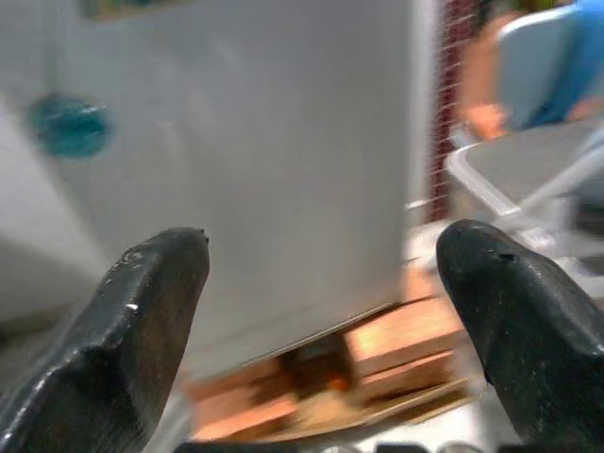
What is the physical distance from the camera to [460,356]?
0.89m

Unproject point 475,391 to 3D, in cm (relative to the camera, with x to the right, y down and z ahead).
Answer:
(38.5, 36.6, 84.3)

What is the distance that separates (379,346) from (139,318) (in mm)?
733

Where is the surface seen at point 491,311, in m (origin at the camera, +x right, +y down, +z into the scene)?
(0.039, 0.018, 0.078)

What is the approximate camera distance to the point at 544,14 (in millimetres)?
703

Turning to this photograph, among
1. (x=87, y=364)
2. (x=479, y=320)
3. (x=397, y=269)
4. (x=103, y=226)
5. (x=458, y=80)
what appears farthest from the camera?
(x=458, y=80)

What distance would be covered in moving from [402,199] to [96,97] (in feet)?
1.40

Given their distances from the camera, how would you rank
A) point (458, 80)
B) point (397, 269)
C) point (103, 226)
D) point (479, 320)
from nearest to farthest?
point (479, 320)
point (103, 226)
point (397, 269)
point (458, 80)

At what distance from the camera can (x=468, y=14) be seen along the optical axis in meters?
0.85

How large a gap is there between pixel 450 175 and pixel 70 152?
2.278 ft

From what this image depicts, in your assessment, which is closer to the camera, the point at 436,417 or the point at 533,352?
the point at 533,352

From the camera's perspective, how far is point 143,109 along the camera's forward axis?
0.38 meters

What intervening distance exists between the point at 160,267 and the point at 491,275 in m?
0.07

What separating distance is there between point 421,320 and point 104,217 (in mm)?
608

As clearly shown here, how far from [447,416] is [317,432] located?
0.931 ft

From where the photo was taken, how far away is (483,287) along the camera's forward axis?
81 mm

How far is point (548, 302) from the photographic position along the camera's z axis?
65 millimetres

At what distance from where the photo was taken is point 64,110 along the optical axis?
0.36 m

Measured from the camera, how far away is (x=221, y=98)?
40.3 centimetres

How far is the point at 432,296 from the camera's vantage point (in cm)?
80.5

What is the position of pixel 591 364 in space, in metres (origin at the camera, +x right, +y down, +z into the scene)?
(0.043, 0.020, 0.056)

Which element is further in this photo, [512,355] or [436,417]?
[436,417]

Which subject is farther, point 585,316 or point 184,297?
point 184,297
